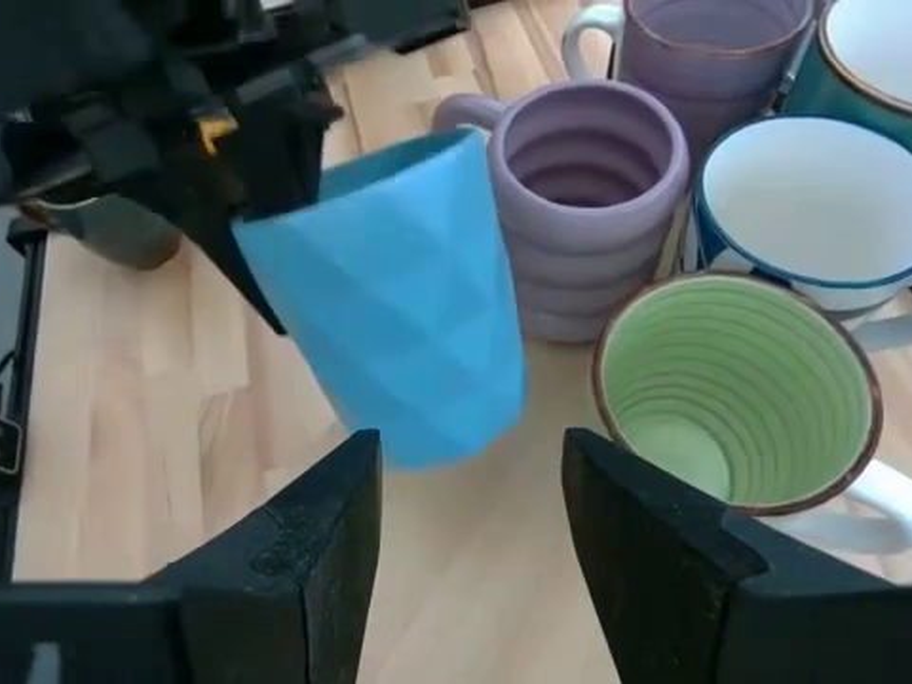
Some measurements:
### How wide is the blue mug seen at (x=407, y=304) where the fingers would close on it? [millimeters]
77

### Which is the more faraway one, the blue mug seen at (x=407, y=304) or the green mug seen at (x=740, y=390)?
green mug

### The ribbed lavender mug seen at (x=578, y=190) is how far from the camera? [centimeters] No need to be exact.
31

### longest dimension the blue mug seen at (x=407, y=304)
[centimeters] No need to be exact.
12

